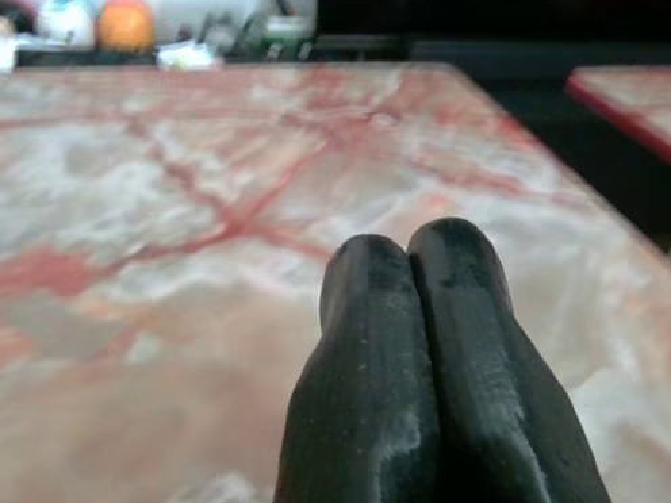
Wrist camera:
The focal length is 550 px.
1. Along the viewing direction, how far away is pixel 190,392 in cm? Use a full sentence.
The estimated depth of pixel 190,392 from the camera is 27.7 cm.
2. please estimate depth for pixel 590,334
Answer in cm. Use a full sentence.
The scene depth at pixel 590,334 is 31.6 cm.
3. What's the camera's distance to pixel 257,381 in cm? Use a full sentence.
The estimated depth of pixel 257,381 from the camera is 28.3 cm.
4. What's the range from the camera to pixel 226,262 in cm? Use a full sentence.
The distance from the camera to pixel 226,262 is 35.6 cm.
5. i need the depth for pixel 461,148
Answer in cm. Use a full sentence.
Relative to the camera, pixel 461,148 sits at a depth of 50.3 cm.
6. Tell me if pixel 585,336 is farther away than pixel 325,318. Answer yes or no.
yes
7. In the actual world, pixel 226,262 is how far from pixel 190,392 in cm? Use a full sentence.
Between pixel 226,262 and pixel 190,392, the distance is 10.1 cm.
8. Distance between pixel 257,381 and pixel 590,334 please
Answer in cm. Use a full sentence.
The actual distance between pixel 257,381 and pixel 590,334 is close to 19.4 cm.
